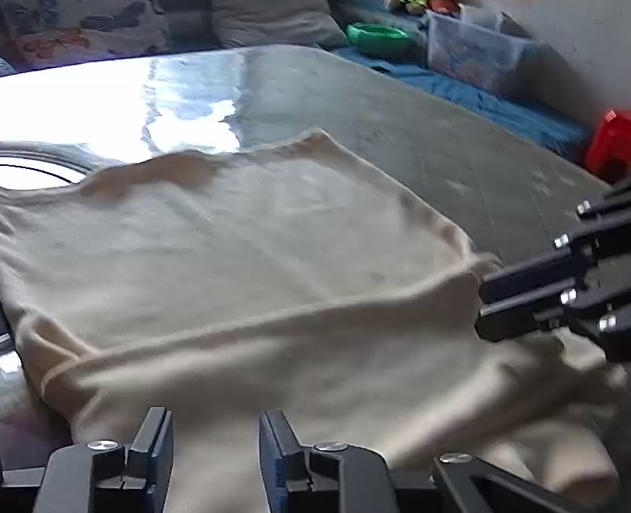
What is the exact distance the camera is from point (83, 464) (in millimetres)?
87

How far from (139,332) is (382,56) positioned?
2252 mm

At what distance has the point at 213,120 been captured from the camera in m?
0.51

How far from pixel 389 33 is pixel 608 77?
94.9cm

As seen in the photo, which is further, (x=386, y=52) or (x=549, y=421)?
(x=386, y=52)

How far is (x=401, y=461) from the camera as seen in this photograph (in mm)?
199

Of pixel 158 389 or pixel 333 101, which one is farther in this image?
pixel 333 101

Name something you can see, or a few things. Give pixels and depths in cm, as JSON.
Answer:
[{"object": "cream garment", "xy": [229, 266], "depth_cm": 30.6}]

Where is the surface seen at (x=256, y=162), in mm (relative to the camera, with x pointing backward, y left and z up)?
(-424, 43, 71)

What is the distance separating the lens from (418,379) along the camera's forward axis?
0.25m

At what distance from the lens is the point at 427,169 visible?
48.7 cm

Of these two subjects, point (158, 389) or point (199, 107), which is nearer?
point (158, 389)

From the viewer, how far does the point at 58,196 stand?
1.135 ft

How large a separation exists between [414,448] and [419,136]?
41.2 cm

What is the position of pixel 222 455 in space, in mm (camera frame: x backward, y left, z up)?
(-185, 31, -68)

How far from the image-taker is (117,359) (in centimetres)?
20.7

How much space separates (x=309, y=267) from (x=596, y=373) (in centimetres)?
16.6

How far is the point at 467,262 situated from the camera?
0.32 metres
